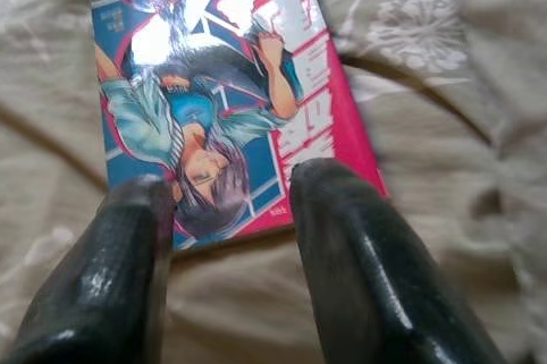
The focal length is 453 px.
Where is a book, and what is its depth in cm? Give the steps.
Pixel: (222, 127)
Edge pixels: (102, 125), (337, 61)
Size in the image = sqrt((337 - 102)**2 + (125 - 61)**2) = 244 px
Physical size ~ 15.1 cm
Distance = focal length * physical size / size in the image = 453 * 15.1 / 244 = 28.0 cm
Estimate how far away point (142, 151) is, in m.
0.279
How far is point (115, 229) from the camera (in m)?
0.070
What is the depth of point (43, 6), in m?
0.352
